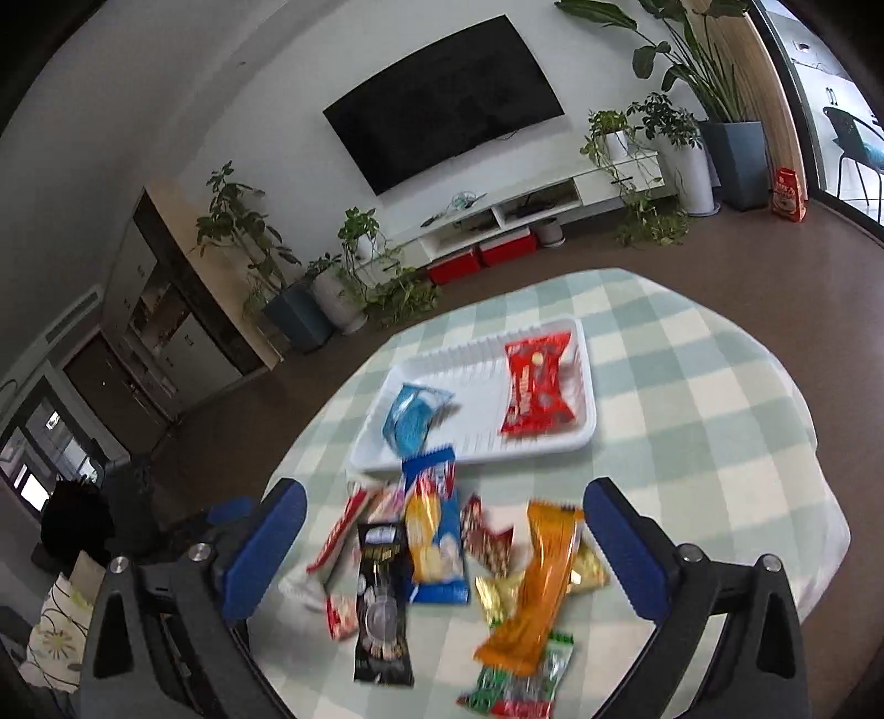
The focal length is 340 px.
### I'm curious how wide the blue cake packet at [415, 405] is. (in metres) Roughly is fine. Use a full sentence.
Side to side, the width of the blue cake packet at [415, 405] is about 0.05m.

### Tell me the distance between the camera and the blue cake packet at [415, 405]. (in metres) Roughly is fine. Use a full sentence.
The blue cake packet at [415, 405] sits 0.38m from the camera.

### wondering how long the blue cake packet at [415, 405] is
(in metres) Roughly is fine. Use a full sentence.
The physical length of the blue cake packet at [415, 405] comes to roughly 0.08m.

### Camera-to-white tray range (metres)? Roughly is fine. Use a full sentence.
The white tray is at a depth of 0.44m.

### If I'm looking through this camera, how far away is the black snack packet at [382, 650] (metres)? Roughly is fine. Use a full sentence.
The black snack packet at [382, 650] lies at roughly 0.19m from the camera.

